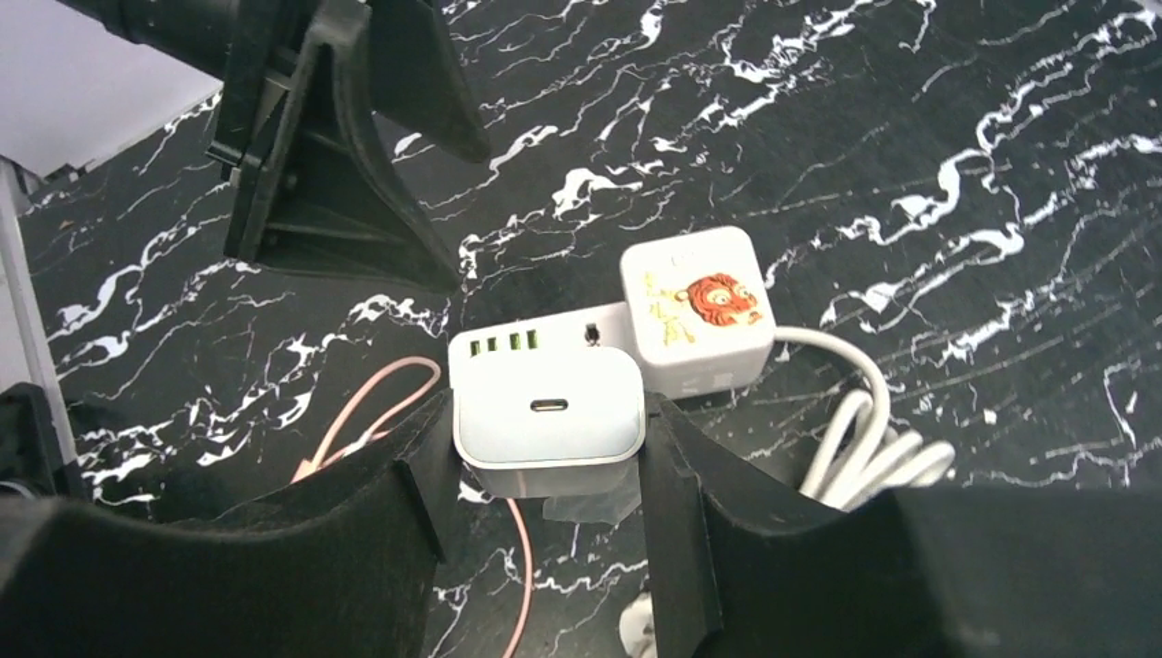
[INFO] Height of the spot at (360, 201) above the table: 16 centimeters.
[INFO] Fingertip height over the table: 17 centimeters.
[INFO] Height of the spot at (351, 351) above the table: 0 centimeters.
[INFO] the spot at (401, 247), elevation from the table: 13 centimeters.
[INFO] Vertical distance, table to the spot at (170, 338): 0 centimeters.
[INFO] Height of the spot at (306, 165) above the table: 17 centimeters.
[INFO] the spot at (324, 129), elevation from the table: 19 centimeters.
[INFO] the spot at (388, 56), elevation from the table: 13 centimeters.
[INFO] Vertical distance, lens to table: 32 centimeters.
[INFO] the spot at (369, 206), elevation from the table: 15 centimeters.
